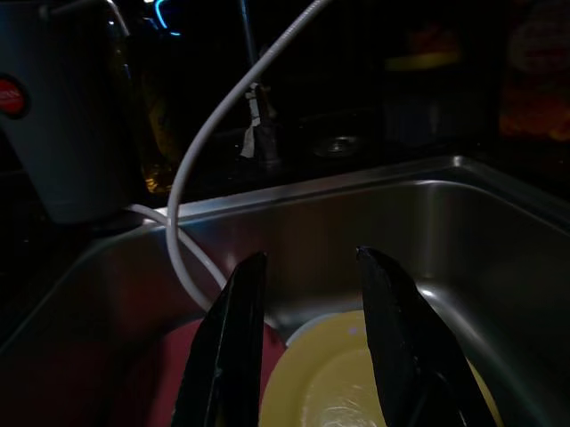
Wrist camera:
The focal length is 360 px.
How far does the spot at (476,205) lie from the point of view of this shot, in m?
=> 0.425 meters or so.
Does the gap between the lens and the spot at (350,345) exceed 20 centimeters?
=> yes
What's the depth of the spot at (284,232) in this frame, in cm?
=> 48.0 centimeters from the camera.
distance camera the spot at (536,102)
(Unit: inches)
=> I'd say 17.2 inches.
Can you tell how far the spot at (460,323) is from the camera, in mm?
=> 450 millimeters from the camera.
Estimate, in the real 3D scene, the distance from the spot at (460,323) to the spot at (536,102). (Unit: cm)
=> ~28.7 centimeters
